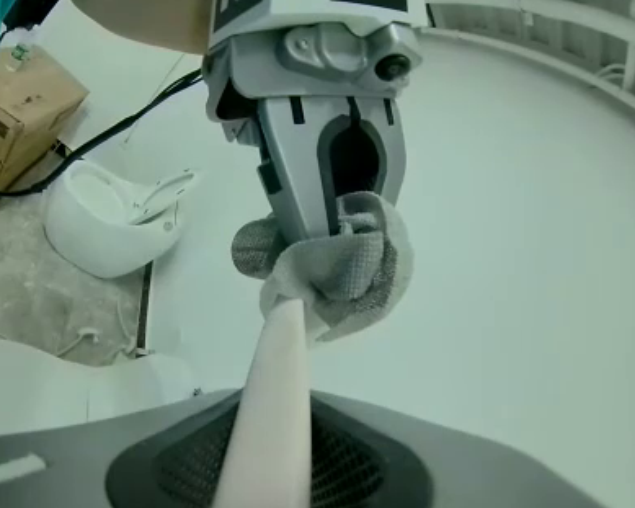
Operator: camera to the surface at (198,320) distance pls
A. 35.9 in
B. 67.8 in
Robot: A
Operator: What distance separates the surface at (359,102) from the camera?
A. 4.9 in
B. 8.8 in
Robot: A
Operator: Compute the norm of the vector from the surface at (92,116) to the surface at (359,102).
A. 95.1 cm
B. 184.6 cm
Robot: B
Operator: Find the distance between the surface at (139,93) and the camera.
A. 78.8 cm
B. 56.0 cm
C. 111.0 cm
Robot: C
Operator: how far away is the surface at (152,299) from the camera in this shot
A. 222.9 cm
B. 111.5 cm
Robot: B
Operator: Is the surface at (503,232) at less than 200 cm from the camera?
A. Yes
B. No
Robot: A
